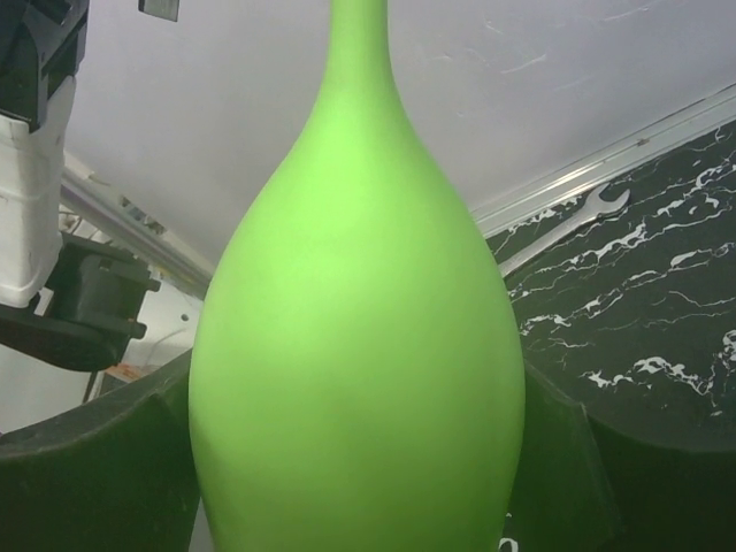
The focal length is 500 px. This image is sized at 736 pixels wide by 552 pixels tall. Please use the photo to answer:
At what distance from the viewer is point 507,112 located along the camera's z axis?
2.159 feet

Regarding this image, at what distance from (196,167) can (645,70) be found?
1.962ft

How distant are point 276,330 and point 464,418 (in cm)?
3.5

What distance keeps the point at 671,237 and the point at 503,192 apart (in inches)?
10.12

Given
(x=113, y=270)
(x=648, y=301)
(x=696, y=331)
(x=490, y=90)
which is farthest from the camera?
(x=490, y=90)

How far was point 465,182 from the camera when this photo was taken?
2.416 ft

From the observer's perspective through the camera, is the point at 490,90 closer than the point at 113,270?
No

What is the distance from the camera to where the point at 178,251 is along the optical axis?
763 millimetres

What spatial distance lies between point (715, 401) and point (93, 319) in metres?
0.526

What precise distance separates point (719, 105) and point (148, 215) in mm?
783

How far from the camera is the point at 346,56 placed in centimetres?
8.2

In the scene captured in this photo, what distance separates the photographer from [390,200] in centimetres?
8.1

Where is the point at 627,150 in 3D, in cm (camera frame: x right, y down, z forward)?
(34.6, -16.8, 66.2)

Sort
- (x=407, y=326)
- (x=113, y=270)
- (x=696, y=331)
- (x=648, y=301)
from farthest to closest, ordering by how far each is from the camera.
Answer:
(x=648, y=301) > (x=696, y=331) > (x=113, y=270) > (x=407, y=326)

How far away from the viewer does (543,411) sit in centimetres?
9.2

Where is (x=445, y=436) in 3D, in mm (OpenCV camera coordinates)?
(13, 27, 83)

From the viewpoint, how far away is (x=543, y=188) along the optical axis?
0.690 meters

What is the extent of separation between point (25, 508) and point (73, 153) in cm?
69.5

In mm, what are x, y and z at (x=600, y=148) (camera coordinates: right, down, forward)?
(333, -182, 712)

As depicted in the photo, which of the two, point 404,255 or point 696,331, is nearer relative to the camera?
point 404,255

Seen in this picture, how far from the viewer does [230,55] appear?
22.29 inches

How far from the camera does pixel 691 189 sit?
560 millimetres

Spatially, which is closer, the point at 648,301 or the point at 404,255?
the point at 404,255
